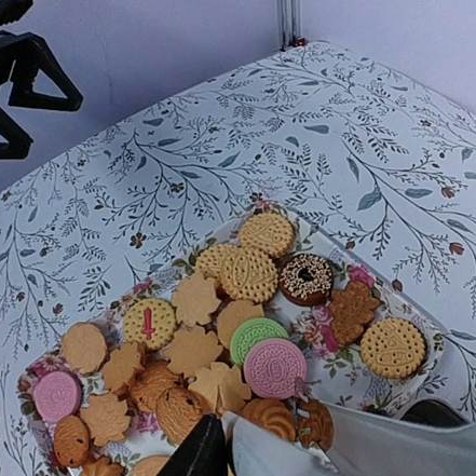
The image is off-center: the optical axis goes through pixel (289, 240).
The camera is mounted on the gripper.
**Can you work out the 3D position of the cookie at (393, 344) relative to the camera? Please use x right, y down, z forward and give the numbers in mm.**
76, 77, 254

